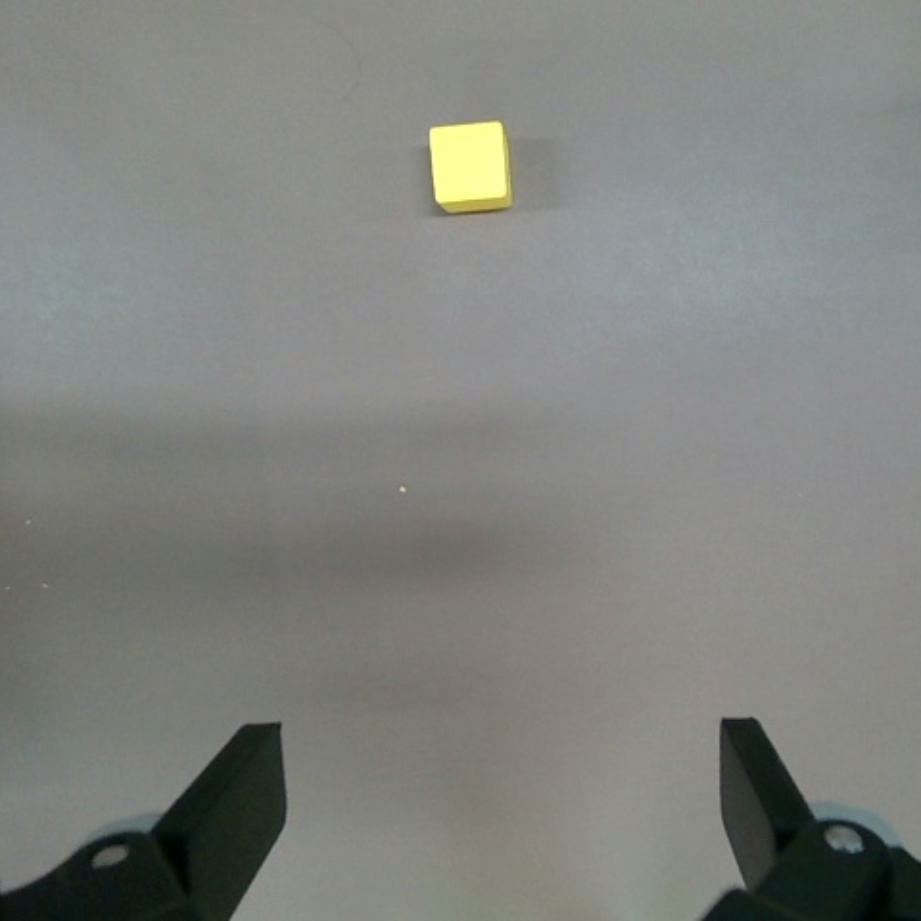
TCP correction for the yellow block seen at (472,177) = left 4 cm, then up 21 cm
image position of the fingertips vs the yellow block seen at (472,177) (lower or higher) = lower
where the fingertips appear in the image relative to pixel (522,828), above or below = above
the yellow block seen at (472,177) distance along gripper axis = 36 cm
